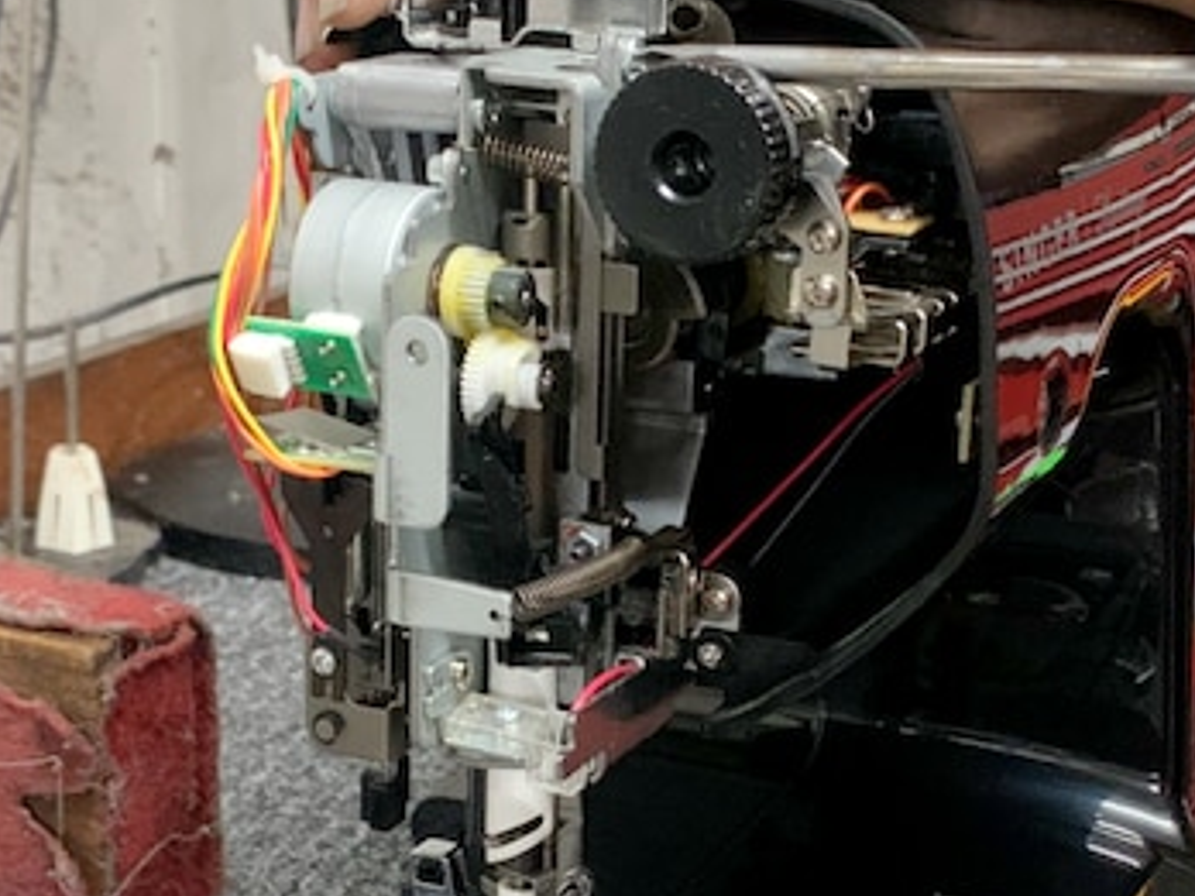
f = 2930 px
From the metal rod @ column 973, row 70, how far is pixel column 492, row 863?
About 8.4 in.

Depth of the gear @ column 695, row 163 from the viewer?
Roughly 23.7 in from the viewpoint.

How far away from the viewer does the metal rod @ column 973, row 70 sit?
About 23.1 in from the camera.

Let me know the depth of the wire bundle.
Looks like 25.0 in.

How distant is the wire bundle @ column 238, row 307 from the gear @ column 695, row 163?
It comes to 4.2 in.

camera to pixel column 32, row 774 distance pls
Roughly 35.5 in.

